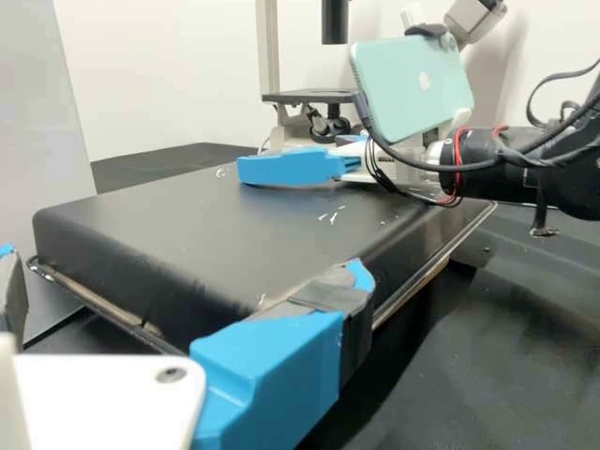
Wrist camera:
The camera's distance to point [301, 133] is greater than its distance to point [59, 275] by 393 mm.
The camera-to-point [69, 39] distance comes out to 1004 mm.
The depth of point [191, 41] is 1096 mm.
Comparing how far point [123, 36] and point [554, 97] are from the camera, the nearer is point [554, 97].
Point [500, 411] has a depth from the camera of 284 mm.
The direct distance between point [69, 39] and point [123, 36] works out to 121 mm.
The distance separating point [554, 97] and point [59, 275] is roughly 716 mm.
